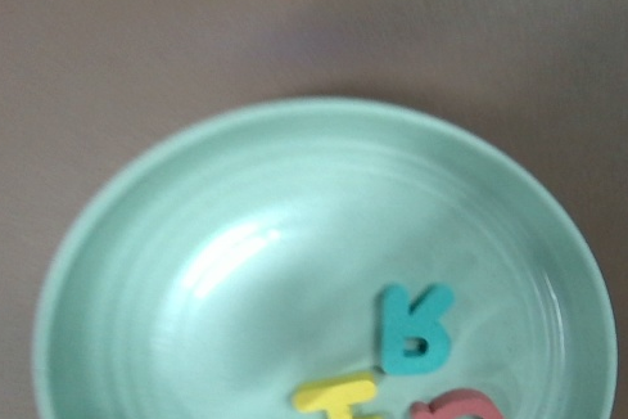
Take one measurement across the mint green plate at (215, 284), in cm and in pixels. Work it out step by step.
Physical size ≈ 19.4 cm
Opposite edges: (35, 343), (614, 343)
Apparent size = 614 - 35 = 579 px
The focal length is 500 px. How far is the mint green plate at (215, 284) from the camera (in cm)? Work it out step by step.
Distance from the camera = focal length · physical size / apparent size = 500 · 19.4 / 579 = 16.8 cm
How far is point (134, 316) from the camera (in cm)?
18.3
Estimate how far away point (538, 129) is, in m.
0.172
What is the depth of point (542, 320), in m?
0.185
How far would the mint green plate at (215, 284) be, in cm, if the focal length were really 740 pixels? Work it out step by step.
Distance from the camera = focal length · physical size / apparent size = 740 · 19.4 / 579 = 24.8 cm
